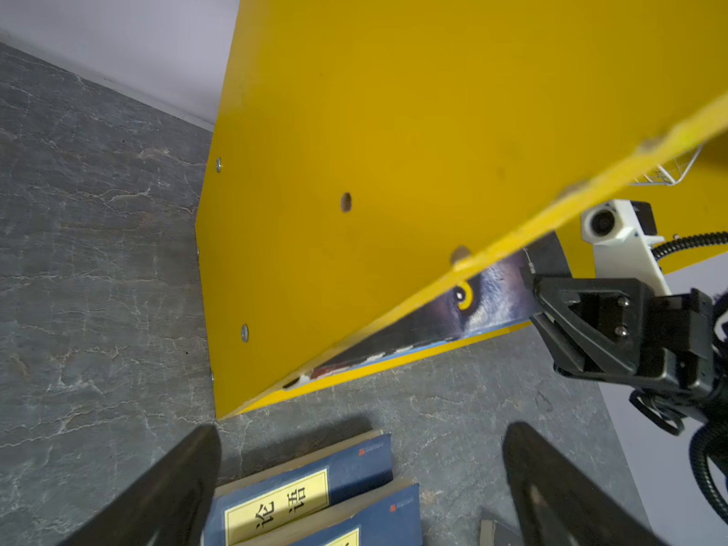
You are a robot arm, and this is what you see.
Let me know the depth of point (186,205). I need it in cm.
35.4 cm
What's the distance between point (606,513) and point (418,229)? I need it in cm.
6.6 cm
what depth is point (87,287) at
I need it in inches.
10.7 in
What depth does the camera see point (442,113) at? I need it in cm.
6.7 cm
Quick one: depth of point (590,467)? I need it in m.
0.552 m
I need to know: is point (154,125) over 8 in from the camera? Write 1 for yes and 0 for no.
1
